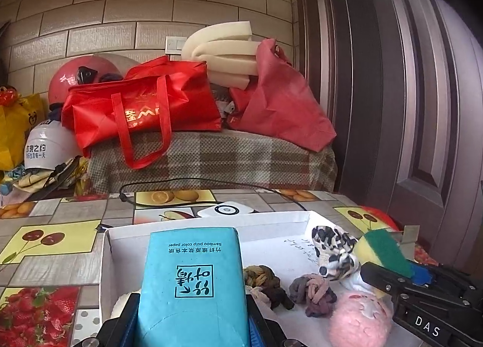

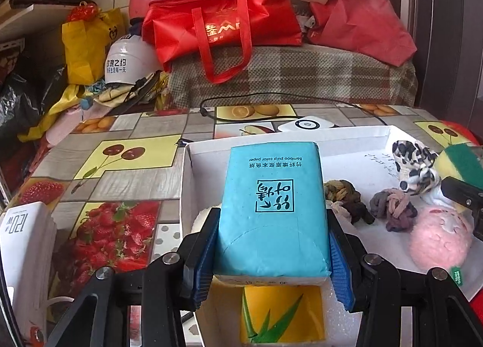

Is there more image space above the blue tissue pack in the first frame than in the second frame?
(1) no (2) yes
2
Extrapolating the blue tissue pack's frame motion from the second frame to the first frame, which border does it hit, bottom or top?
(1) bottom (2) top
1
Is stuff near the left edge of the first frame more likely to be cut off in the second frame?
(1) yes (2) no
2
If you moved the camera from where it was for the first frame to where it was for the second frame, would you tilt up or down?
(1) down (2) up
1
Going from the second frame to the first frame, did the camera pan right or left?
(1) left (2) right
2
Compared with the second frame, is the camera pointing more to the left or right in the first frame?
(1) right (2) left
1
